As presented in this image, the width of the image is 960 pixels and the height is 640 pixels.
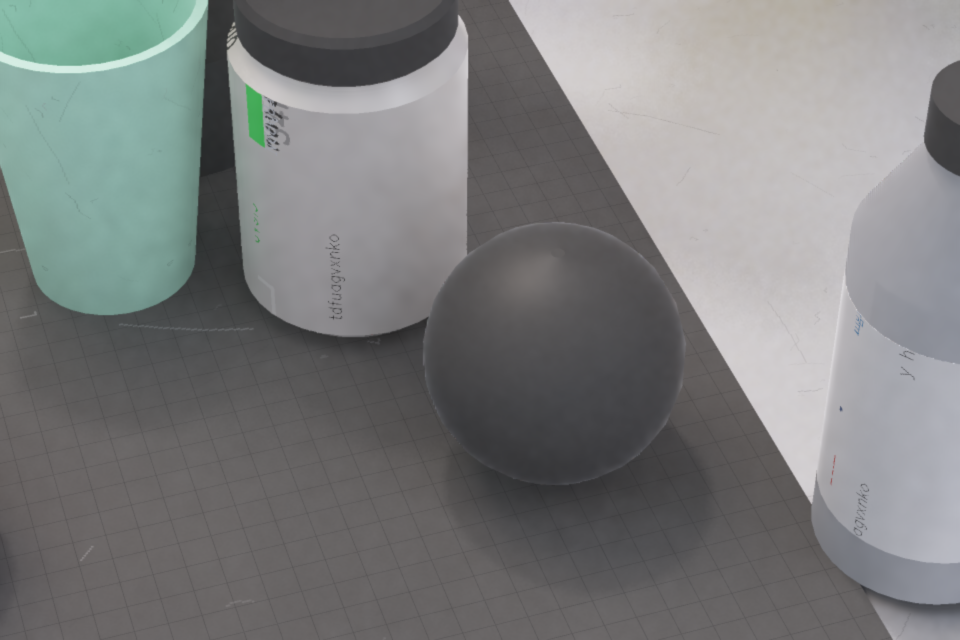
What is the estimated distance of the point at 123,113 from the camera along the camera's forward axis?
0.625 m

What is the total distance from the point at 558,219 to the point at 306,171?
108 mm

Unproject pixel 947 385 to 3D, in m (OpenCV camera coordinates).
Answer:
(0.106, 0.015, 0.552)

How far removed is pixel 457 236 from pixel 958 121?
0.587 feet

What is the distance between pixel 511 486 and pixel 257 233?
9.9cm

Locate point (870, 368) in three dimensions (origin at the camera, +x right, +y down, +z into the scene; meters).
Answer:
(0.091, 0.011, 0.563)

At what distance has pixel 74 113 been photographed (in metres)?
0.621

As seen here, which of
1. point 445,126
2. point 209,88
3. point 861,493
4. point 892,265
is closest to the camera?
point 892,265

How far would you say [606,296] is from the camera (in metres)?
0.590

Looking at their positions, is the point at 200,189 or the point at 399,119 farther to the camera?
the point at 200,189

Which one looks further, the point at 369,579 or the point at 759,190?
the point at 759,190

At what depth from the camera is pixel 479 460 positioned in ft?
2.014

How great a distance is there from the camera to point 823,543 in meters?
0.612

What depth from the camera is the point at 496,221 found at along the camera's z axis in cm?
71.0

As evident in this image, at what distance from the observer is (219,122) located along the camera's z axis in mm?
715

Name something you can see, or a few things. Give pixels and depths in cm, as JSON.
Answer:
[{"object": "ball", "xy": [554, 353], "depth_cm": 58.5}]

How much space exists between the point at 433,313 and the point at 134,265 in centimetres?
10.1

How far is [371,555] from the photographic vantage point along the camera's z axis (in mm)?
611
